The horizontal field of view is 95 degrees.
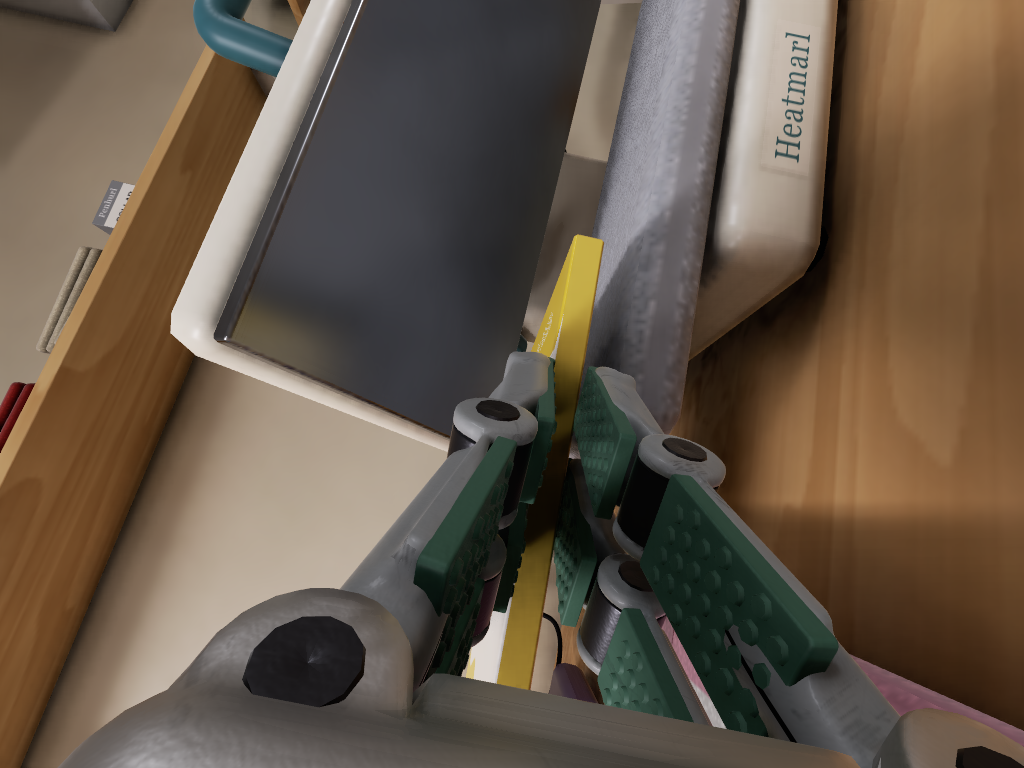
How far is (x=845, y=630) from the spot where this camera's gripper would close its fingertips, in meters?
0.127

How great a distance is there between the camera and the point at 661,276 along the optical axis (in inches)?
7.90

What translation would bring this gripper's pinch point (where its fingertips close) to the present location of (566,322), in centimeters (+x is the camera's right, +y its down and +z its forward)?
(0.6, -4.1, 1.8)

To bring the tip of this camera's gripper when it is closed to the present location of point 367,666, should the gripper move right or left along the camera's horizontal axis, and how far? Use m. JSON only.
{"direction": "left", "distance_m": 0.022}

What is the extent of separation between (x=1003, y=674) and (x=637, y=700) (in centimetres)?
10.3

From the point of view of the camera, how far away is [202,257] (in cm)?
21.5

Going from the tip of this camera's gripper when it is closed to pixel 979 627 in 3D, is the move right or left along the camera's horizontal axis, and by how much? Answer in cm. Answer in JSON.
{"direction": "right", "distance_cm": 10.9}

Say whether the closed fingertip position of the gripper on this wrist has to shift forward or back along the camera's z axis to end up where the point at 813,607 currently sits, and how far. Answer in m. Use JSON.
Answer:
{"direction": "back", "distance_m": 0.072}

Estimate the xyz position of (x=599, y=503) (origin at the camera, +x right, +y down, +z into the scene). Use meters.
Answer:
(0.018, 0.025, 0.097)

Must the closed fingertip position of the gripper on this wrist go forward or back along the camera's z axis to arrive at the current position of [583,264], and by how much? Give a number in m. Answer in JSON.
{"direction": "forward", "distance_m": 0.023}

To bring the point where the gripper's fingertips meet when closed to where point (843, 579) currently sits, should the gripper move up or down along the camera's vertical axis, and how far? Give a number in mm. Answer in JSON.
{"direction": "down", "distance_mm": 48}

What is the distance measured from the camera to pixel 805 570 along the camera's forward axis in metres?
0.190

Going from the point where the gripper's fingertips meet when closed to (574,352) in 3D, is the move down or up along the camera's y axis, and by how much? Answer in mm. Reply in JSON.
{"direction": "up", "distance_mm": 32}

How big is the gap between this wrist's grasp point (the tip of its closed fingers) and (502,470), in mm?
59

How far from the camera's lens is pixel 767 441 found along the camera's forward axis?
0.789ft

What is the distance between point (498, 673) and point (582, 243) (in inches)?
4.97

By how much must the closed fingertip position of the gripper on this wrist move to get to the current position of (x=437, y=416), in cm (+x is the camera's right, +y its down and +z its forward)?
(-6.6, 0.2, 21.8)

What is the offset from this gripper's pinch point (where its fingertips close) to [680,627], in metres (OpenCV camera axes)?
(0.015, 0.015, -0.055)

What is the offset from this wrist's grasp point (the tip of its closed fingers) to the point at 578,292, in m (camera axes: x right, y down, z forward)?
(0.010, -0.051, 0.020)

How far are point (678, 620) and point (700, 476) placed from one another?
0.023m
